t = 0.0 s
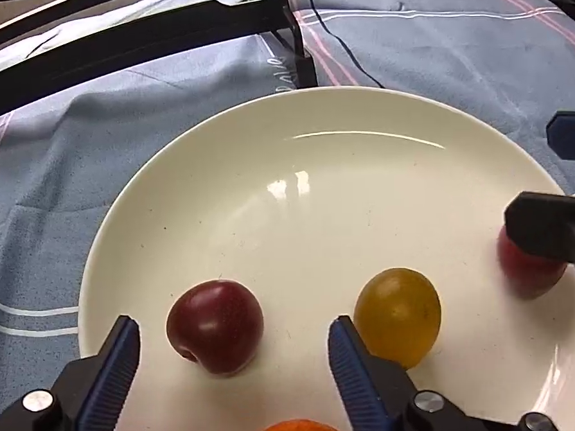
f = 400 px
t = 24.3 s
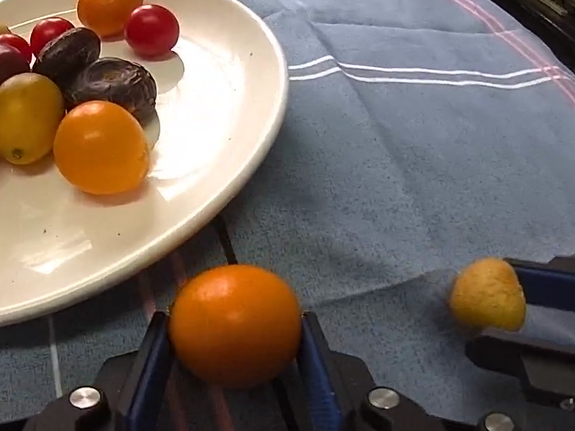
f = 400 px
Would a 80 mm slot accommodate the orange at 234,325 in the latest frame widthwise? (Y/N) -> Y
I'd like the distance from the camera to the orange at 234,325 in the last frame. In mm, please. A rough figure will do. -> 100 mm
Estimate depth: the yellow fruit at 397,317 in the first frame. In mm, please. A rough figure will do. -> 136 mm
